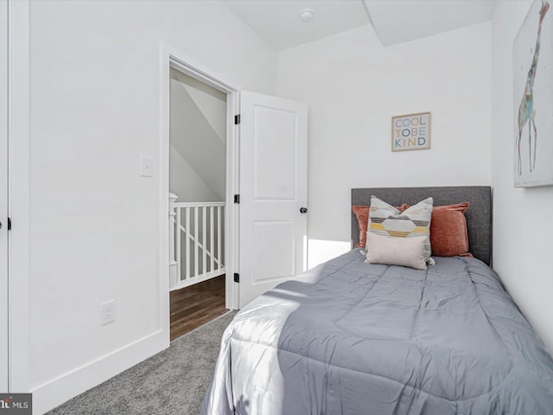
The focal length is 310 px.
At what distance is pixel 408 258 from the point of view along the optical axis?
1.95 meters

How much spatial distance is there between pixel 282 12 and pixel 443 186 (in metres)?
2.18

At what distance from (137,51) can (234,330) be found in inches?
70.4

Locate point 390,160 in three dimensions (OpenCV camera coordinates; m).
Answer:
(1.10, -0.45, 2.99)

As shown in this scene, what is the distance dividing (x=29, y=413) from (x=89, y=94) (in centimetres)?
160

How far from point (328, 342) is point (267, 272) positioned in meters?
2.10

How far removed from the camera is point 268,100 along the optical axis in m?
3.04

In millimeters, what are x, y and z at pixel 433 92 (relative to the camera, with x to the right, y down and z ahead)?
(1435, -1045, 2805)

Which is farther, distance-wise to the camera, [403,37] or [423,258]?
[403,37]

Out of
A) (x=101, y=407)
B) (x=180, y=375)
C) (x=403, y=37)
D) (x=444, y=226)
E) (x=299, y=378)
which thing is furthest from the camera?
(x=403, y=37)

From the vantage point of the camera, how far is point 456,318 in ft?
3.67

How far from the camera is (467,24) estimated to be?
2661 mm

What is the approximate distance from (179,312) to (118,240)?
4.04ft

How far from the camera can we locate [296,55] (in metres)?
3.48

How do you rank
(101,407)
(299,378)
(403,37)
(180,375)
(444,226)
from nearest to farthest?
(299,378), (101,407), (180,375), (444,226), (403,37)

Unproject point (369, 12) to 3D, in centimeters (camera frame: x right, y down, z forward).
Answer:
(76, -160, 252)

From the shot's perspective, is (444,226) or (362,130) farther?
(362,130)

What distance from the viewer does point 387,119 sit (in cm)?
300

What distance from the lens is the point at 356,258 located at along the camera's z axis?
7.37ft

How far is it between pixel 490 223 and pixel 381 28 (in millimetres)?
1901

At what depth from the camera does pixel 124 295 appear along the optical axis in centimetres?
189

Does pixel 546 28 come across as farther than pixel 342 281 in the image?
No

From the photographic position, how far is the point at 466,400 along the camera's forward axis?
799 millimetres
